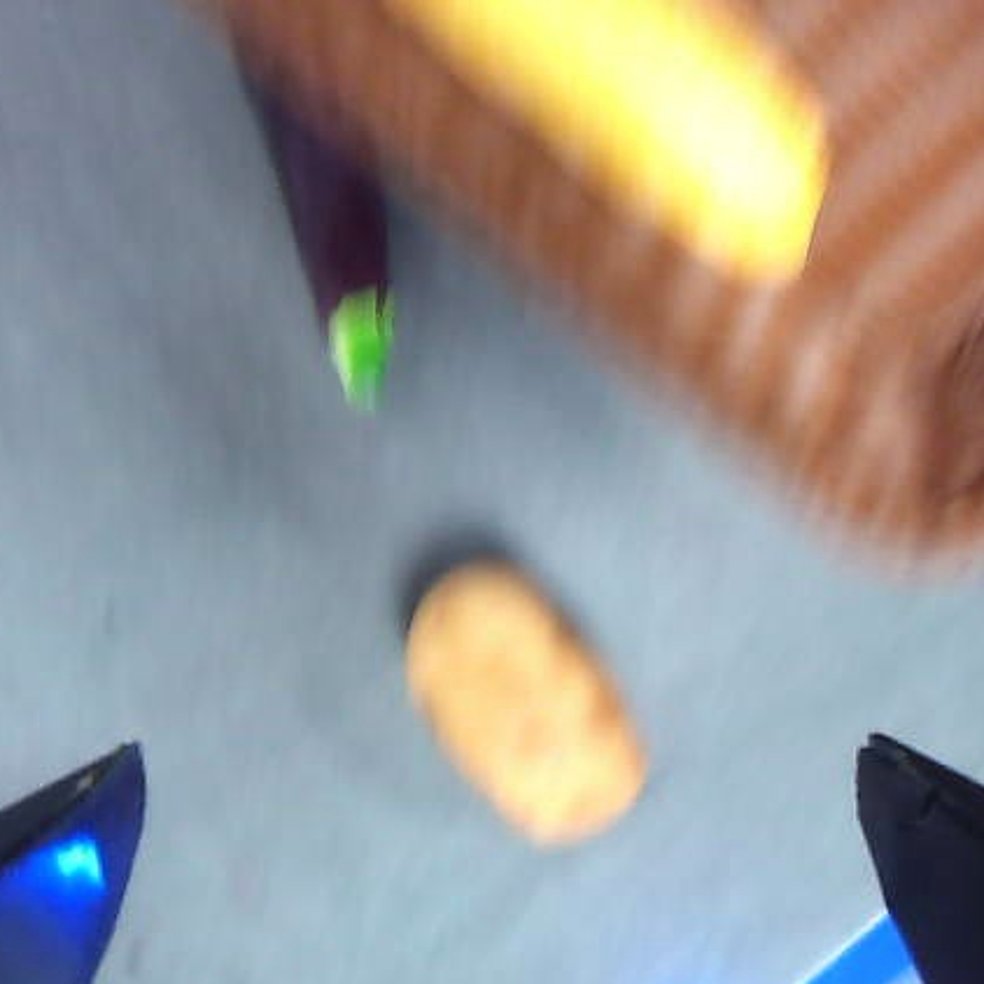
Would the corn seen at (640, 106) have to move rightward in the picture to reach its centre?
no
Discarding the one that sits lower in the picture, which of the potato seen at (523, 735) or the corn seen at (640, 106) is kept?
the corn
